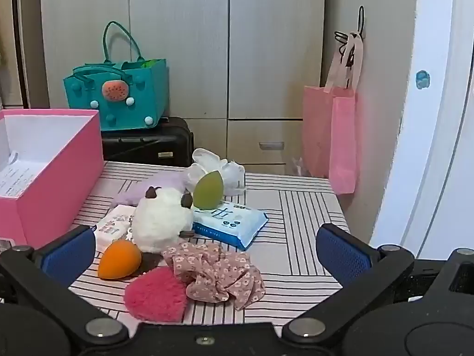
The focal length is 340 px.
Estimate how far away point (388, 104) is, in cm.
66.6
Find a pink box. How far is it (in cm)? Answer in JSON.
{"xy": [17, 179], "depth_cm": 54.4}
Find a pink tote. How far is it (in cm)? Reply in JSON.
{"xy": [329, 108], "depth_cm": 86.2}
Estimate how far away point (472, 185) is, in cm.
61.4
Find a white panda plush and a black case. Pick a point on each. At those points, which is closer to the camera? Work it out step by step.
White panda plush: pixel (162, 216), depth: about 37.9 cm
Black case: pixel (168, 143), depth: about 110.3 cm
Compare the depths: 37.9 < 110.3
Answer: white panda plush
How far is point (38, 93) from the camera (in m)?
1.38
